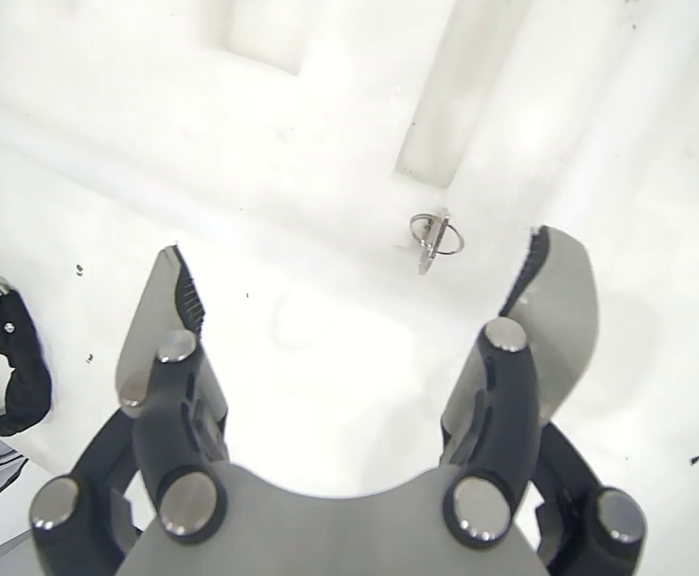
Of point (x=122, y=333) and the small silver metal key at pixel (x=433, y=239), the camera is closer to the small silver metal key at pixel (x=433, y=239).
The small silver metal key at pixel (x=433, y=239) lies at a distance from point (x=437, y=310) of about 3.9 centimetres.
Point (x=370, y=51) and point (x=122, y=333) sit about 26.3 centimetres from each other.
Seen from the camera, point (x=370, y=51) lies at a depth of 13.1 centimetres.
